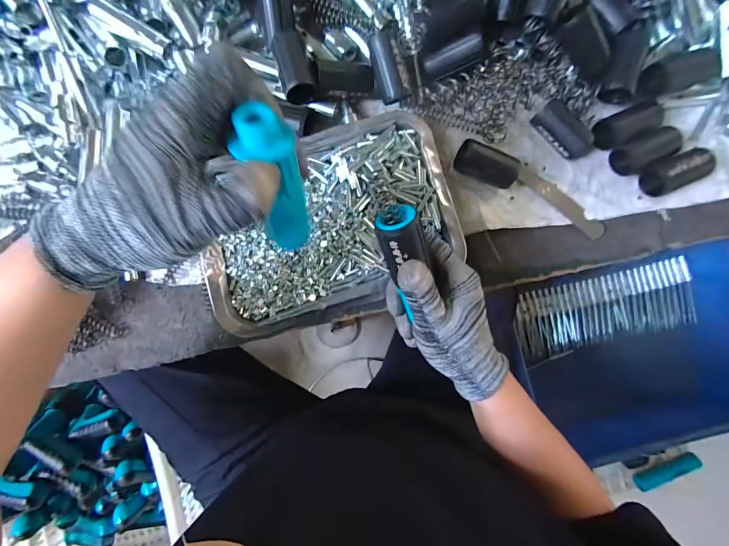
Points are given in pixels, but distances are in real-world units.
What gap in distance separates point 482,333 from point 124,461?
0.677m

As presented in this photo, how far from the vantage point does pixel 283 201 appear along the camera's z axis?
193mm

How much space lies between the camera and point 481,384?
0.286m

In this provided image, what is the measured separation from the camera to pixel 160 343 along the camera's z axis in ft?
1.207

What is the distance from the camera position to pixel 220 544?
19.8cm

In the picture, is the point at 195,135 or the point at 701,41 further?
the point at 701,41

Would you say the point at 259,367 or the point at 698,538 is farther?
the point at 698,538

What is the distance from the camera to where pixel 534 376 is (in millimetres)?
664

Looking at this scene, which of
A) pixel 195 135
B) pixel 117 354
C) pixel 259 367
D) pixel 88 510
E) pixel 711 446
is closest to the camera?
pixel 195 135

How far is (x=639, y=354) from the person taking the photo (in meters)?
0.649

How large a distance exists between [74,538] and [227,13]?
105.8 cm

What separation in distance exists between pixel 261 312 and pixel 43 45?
0.360 meters

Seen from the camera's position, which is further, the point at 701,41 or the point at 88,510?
the point at 88,510

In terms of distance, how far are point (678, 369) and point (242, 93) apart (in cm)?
79.9

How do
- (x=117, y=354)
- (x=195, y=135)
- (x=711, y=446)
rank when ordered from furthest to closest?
(x=711, y=446), (x=117, y=354), (x=195, y=135)

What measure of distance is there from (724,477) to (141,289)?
1418 millimetres

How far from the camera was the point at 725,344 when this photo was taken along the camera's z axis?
1.913 feet

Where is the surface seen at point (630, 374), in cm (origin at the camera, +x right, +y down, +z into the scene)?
(48.6, 18.5, 64.6)

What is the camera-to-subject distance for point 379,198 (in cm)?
36.1

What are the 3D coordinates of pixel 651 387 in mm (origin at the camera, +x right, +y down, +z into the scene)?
(513, 205, 633)

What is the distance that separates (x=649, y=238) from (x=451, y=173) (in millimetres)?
230

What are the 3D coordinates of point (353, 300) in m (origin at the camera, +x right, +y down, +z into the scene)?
(-0.012, 0.028, 0.360)

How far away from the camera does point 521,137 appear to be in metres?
0.397
